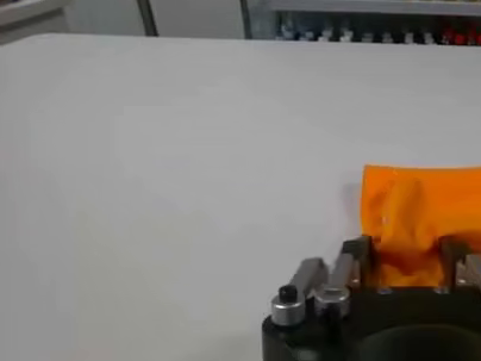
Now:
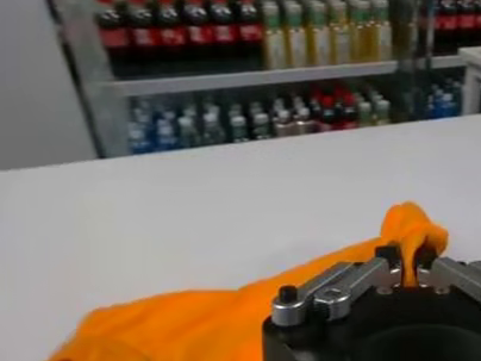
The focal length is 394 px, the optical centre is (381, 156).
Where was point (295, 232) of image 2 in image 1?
[428, 119]
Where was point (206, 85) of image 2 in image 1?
[346, 7]
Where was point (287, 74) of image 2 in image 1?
[423, 6]
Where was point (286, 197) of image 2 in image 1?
[420, 91]
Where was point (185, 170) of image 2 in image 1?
[329, 58]
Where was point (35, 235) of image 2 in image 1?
[210, 83]
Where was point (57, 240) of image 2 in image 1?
[226, 89]
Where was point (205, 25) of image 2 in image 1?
out of view
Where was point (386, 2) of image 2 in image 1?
out of view
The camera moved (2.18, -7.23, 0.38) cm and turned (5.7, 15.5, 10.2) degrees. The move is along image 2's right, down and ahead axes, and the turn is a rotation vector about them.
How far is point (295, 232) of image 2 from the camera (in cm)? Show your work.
Match in image 1: (428, 119)
Lens distortion: small
Corrected for the turn = (428, 119) rotated by (-5.7, -15.5, -10.2) degrees = (317, 160)
Shift in y = 160 - 232 = -72 px
Pixels from centre = 160 - 156 = 4 px
Depth = (focal length · move down - pixels from centre · move ahead) / shift = (394 · (-7.23) - 4 · 0.38) / (-72) = (-2848.62 - 1.52) / (-72) = -2850.14 / (-72) = 39.6 cm
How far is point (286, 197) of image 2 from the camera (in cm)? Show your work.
Match in image 1: (420, 91)
Lens distortion: small
Corrected for the turn = (420, 91) rotated by (-5.7, -15.5, -10.2) degrees = (305, 134)
Shift in y = 134 - 197 = -63 px
Pixels from centre = 134 - 156 = -22 px
Depth = (focal length · move down - pixels from centre · move ahead) / shift = (394 · (-7.23) - (-22) · 0.38) / (-63) = (-2848.62 - (-8.36)) / (-63) = -2840.26 / (-63) = 45.1 cm
